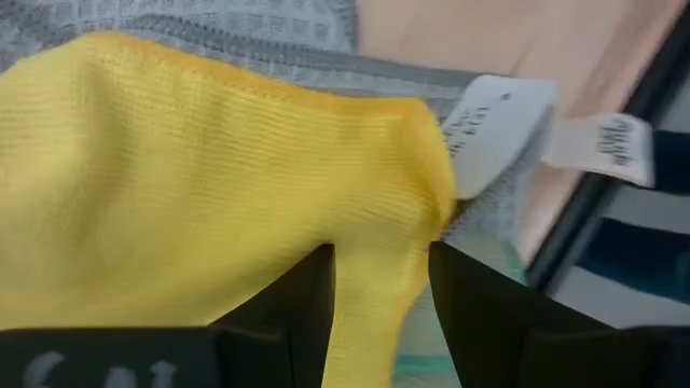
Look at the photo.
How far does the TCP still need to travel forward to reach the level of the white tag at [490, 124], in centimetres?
About 2.8 cm

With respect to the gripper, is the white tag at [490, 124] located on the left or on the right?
Right

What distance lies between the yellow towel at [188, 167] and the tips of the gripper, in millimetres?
About 62 mm

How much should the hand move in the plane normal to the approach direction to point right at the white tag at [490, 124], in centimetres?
4.0 cm to the right, then 3.8 cm up

